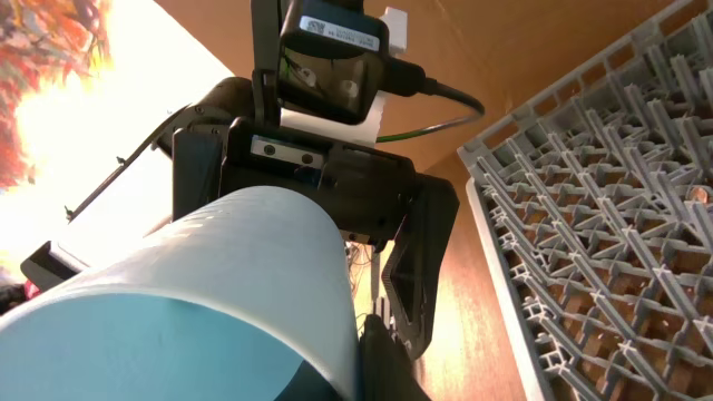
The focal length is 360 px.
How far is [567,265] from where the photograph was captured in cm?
45.6

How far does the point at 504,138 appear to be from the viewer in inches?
25.34

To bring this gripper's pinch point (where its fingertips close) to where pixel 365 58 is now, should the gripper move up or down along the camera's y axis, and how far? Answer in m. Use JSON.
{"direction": "up", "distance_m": 0.093}

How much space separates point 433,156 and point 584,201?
41.3cm

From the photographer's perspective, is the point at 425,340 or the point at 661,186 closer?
the point at 425,340

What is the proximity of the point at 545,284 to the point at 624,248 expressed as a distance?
3.77 inches

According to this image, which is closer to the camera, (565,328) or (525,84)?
(565,328)

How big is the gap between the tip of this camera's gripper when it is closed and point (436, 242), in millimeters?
85

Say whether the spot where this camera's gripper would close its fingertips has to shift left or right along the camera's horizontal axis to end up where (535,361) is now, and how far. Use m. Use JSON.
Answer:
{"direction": "right", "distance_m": 0.201}

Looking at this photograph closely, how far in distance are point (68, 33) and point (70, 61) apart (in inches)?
3.57

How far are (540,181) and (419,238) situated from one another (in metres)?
0.471

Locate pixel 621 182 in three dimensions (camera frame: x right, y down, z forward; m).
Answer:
(0.348, -0.022, 0.465)

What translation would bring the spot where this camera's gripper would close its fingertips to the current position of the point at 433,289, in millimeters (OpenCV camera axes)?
(35, 4, 62)

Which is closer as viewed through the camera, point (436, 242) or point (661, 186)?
point (436, 242)

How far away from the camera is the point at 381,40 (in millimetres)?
150

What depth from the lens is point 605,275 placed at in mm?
412

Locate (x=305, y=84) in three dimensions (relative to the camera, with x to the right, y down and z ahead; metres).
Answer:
(-0.022, -0.054, 0.169)

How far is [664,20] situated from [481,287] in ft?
1.528

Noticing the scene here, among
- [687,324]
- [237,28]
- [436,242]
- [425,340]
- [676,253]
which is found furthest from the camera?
[237,28]

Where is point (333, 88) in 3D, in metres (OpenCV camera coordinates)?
(-0.009, -0.051, 0.167)

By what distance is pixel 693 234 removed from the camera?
378 mm

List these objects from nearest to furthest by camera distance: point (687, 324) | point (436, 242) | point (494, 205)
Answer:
point (436, 242) → point (687, 324) → point (494, 205)

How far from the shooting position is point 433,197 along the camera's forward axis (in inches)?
7.14

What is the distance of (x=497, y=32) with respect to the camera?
2.305ft

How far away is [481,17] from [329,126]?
0.641 metres

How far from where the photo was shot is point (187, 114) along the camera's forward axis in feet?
0.817

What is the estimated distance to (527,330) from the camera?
0.427 m
